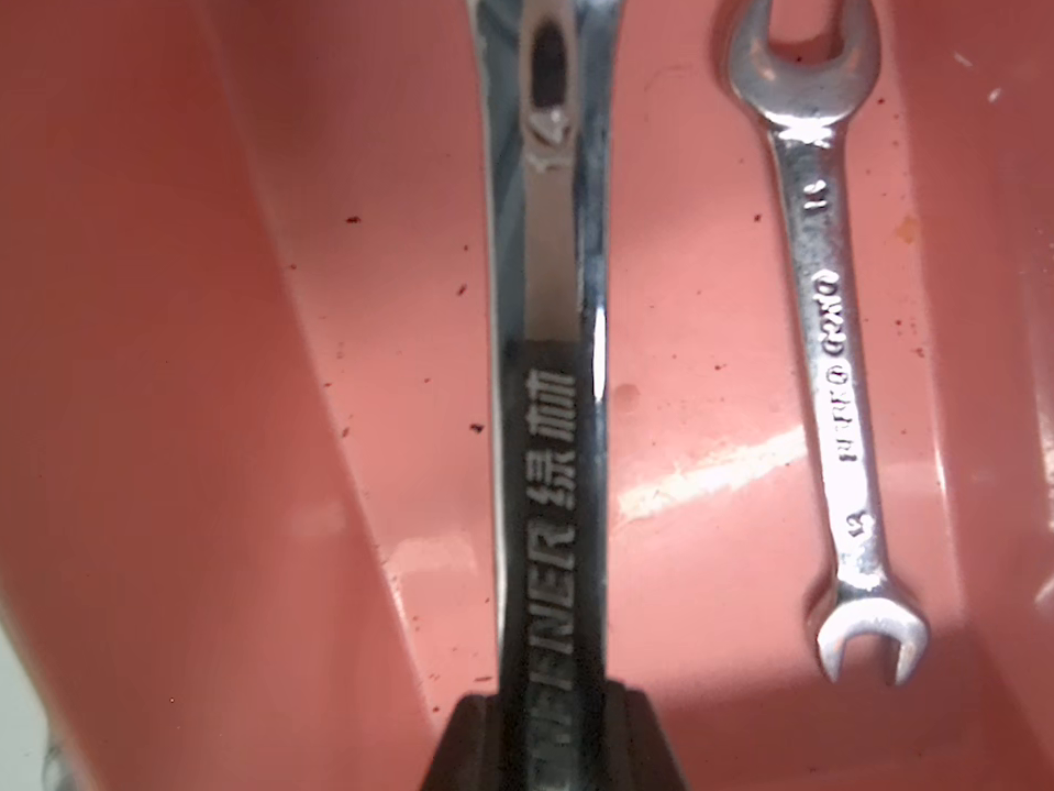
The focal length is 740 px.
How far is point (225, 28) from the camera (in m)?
0.149
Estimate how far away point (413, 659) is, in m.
0.184
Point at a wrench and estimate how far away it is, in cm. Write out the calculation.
Location: (805, 98)
Endpoints: (804, 64), (851, 638)
Size in pixels = sqrt((851 - 804)**2 + (638 - 64)**2) = 576 px
Real size ~ 12.1 cm
Depth = focal length * real size / size in pixels = 740 * 12.1 / 576 = 15.5 cm
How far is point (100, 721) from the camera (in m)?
0.098
